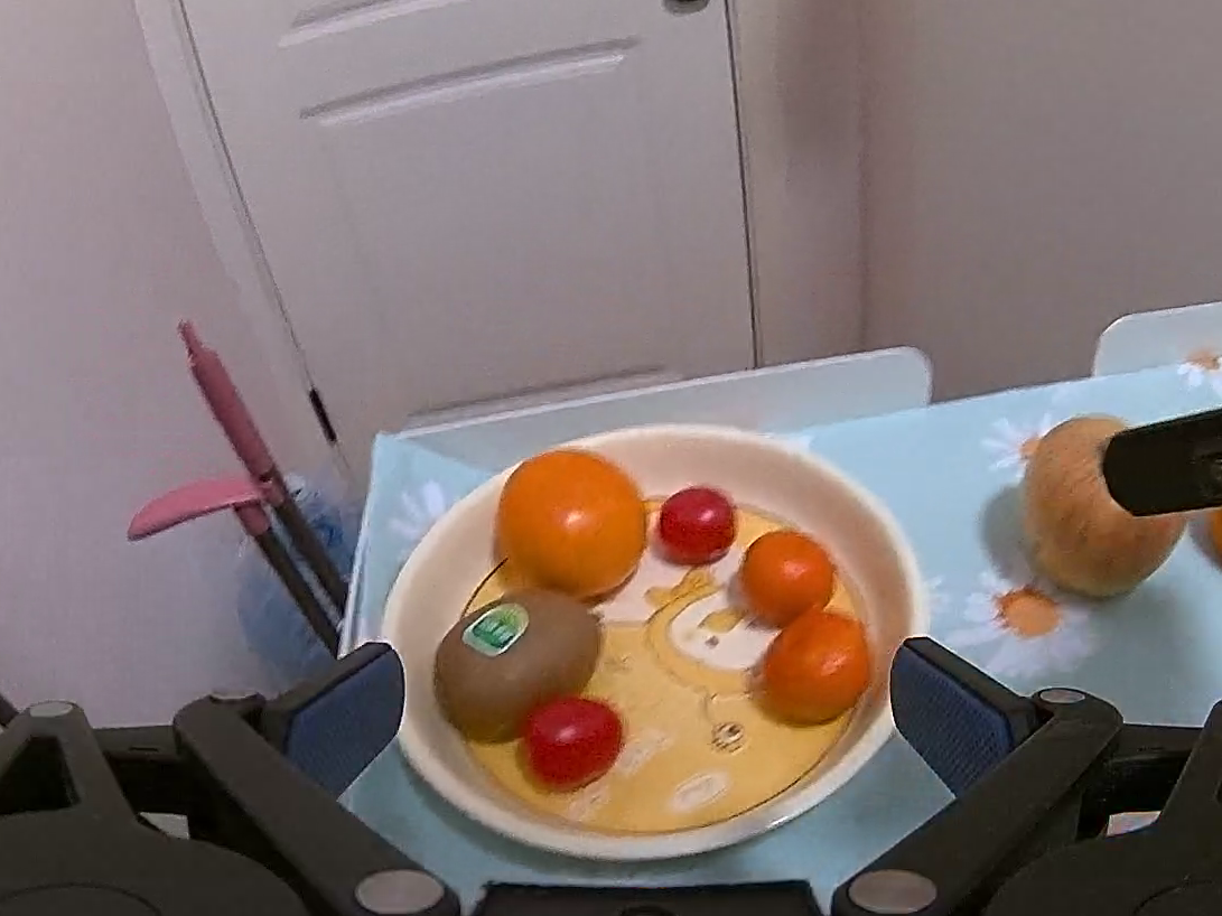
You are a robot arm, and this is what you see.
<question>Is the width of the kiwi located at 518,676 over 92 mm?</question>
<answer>no</answer>
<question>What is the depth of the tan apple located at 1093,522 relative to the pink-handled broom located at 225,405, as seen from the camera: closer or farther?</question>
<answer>closer</answer>
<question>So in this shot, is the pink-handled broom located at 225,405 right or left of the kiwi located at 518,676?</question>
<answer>left</answer>
